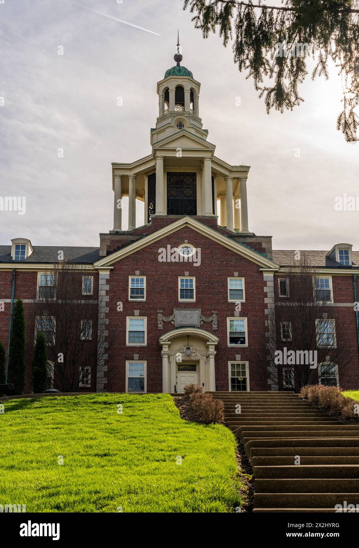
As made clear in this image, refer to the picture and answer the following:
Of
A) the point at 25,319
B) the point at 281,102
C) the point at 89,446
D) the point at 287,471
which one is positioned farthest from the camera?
the point at 25,319

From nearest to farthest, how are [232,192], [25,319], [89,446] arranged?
1. [89,446]
2. [25,319]
3. [232,192]

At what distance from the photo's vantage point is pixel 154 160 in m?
38.8

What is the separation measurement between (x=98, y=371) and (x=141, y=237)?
29.7 feet

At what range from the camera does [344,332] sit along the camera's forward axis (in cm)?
3300

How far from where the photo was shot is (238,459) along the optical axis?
13375mm

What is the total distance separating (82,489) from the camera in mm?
10172

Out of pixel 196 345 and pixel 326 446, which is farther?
pixel 196 345

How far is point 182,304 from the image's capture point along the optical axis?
105ft

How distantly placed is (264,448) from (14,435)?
297 inches

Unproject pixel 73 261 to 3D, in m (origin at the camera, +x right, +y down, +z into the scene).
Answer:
(-6.93, -0.84, 34.97)

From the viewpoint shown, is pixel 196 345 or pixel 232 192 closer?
pixel 196 345

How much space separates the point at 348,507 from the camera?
9812 millimetres

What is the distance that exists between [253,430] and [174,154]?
82.7ft

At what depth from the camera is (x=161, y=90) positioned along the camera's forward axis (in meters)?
44.0

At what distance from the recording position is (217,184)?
42.8m

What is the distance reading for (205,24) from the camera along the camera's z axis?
8461mm

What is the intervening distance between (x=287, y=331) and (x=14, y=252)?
1805cm

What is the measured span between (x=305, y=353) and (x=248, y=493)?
2004 centimetres

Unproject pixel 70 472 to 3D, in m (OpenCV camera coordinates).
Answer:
(-2.33, 4.22, 11.40)

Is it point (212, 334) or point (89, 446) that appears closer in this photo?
point (89, 446)
